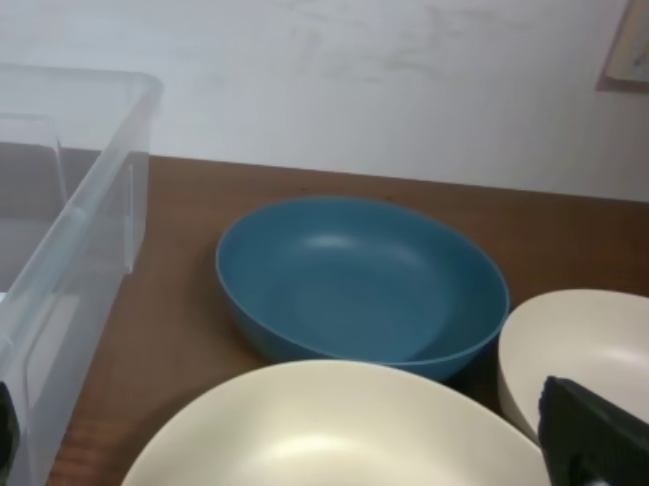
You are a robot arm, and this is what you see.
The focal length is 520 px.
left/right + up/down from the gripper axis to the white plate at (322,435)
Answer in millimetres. 30 mm to the right / 152 mm down.
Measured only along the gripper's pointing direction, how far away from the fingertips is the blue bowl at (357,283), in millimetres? 291 mm.
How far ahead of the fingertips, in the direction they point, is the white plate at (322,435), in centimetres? 13.5 cm.
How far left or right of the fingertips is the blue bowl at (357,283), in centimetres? 7.2 cm to the right.
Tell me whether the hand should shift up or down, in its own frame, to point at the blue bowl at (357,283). Down.
